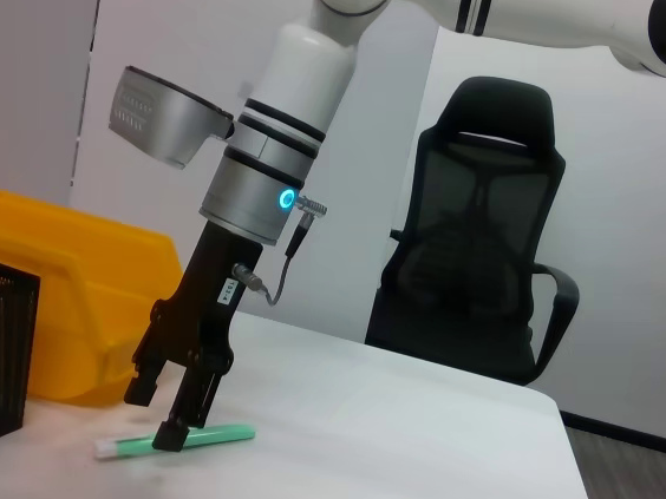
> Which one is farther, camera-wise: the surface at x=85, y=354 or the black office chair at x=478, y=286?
The black office chair at x=478, y=286
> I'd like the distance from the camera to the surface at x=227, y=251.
About 0.46 m
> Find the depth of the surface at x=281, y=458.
About 0.54 m
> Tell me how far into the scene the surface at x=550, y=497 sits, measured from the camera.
About 0.57 m
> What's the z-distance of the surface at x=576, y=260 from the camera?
About 2.69 m
